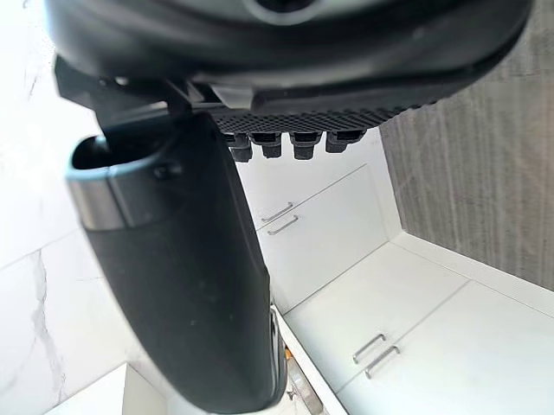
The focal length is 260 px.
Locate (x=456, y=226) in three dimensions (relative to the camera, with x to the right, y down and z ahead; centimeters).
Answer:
(67.6, 5.5, 101.9)

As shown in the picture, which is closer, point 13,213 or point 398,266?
point 13,213

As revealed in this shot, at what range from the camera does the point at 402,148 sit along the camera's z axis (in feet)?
3.486

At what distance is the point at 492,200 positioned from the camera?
84.5 centimetres

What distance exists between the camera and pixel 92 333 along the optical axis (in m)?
0.959

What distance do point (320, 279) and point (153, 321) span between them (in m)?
1.038

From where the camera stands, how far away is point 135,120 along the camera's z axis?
0.051 meters

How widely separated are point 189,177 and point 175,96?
19 millimetres

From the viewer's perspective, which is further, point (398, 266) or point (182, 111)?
point (398, 266)

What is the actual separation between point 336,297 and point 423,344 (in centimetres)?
35.5

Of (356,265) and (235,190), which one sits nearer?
(235,190)

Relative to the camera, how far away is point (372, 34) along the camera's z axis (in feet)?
0.182

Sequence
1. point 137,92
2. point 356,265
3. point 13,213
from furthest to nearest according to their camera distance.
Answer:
point 356,265
point 13,213
point 137,92

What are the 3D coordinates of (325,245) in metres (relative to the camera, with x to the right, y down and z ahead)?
(0.171, 0.133, 1.020)

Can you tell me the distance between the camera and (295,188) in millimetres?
918

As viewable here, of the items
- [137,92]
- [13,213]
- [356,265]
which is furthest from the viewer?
[356,265]

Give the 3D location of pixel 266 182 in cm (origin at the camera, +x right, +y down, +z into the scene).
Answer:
(-5.2, -9.7, 87.2)

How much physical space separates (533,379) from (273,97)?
96.3cm

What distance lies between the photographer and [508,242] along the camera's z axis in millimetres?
866

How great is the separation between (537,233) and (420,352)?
0.495m

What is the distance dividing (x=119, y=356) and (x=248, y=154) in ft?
3.990

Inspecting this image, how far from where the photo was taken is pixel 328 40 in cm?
5.5

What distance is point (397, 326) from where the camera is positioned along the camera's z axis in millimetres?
899
